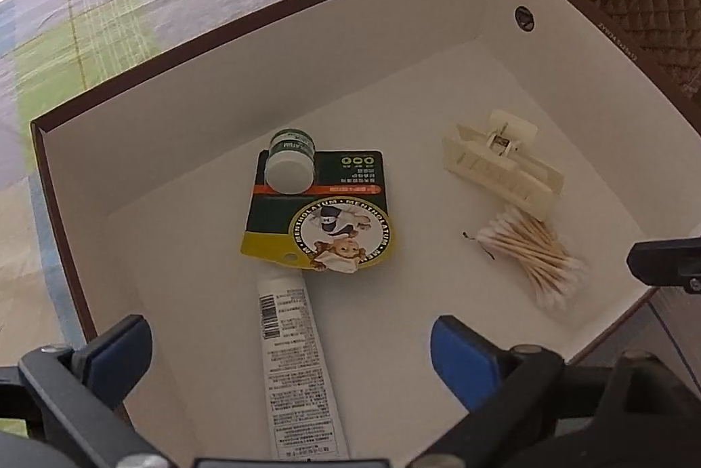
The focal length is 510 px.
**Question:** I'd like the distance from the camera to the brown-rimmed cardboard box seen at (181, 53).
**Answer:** roughly 27.8 cm

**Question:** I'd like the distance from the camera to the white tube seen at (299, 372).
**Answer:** roughly 28.1 cm

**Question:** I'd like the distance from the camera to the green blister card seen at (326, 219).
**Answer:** roughly 32.1 cm

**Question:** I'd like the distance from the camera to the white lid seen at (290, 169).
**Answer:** roughly 32.6 cm

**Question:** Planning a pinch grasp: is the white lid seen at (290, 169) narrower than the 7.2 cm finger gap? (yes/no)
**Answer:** yes

